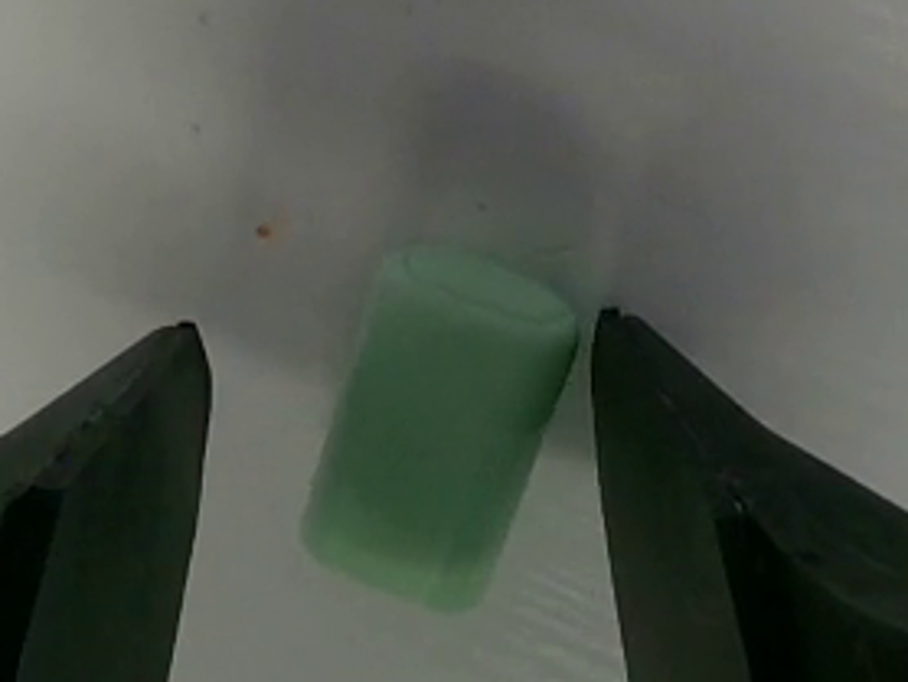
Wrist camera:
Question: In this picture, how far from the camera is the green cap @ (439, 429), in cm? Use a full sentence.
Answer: The camera is separated from the green cap @ (439, 429) by 14.6 cm.

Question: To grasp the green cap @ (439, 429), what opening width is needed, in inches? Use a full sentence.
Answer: The physical width of the green cap @ (439, 429) comes out to 0.9 in.

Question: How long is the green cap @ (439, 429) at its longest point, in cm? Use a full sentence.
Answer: The true length of the green cap @ (439, 429), not its pixel size, is 4.1 cm.

